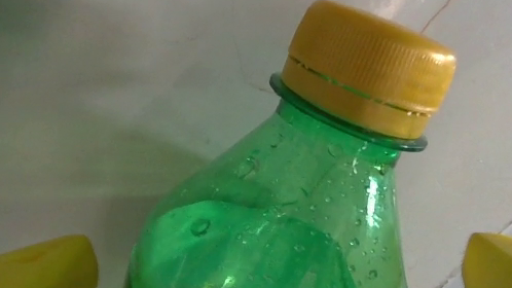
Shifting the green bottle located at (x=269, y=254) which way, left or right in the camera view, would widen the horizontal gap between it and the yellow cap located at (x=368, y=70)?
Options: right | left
left
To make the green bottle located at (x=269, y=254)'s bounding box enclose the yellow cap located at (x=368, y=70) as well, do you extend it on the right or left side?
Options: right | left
right
